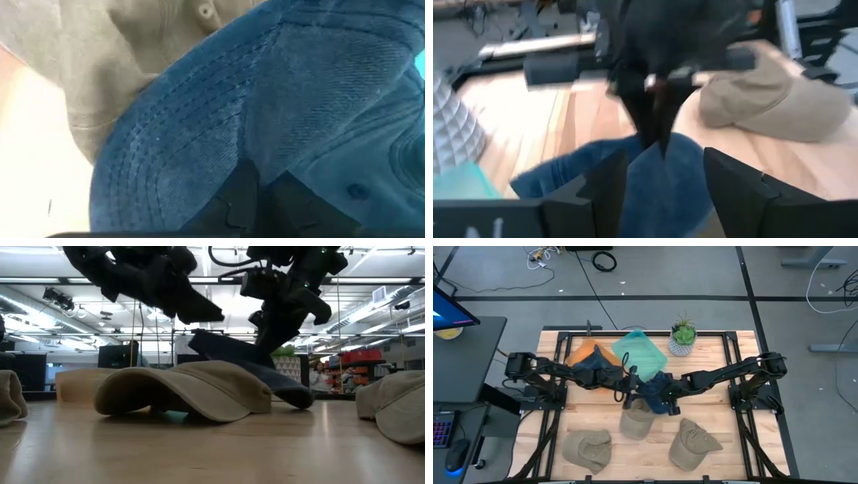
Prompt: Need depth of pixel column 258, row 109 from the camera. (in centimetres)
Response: 10.1cm

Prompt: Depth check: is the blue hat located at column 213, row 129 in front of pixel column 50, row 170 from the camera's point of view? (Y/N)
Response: Y

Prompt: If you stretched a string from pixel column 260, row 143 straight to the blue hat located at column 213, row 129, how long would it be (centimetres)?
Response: 1.9cm

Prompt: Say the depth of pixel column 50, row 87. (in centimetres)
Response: 18.1cm

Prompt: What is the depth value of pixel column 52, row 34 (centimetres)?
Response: 17.1cm

